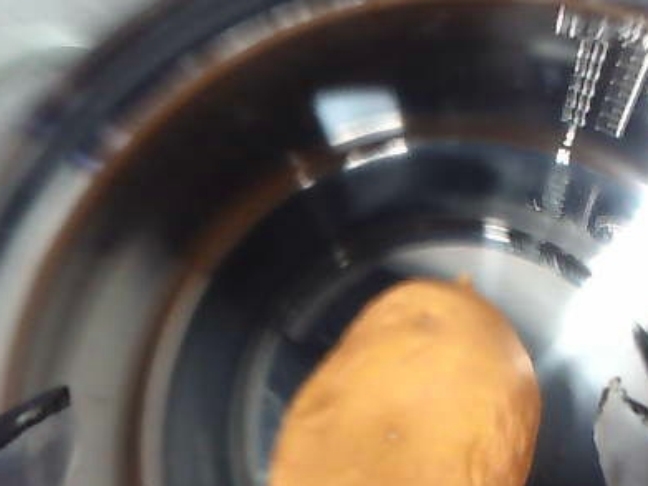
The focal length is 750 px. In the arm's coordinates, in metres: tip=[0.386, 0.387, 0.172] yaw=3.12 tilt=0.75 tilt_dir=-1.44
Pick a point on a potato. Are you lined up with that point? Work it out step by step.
Potato: at (401, 456)
Going straight down, the gripper lands at: (361, 440)
Offset right in the picture ≈ 0.009 m
Offset up in the picture ≈ -0.004 m
Picture right, in the arm's axes = (cos(yaw), sin(yaw)) = (cos(3.12), sin(3.12)) = (-1.000, 0.022)
Picture up, in the arm's axes = (-sin(yaw), cos(yaw)) = (-0.022, -1.000)
Move = offset right * picture right + offset up * picture up = 0.009 * (-1.000, 0.022) + (-0.004) * (-0.022, -1.000) = (-0.009, 0.004) m
New position = tip + move = (0.386, 0.387) + (-0.009, 0.004) = (0.377, 0.391) m
Distance to move = sqrt((-0.009)^2 + 0.004^2) = 0.010 m
Lined up (within 0.02 m)? 0.010 < 0.02, so yes
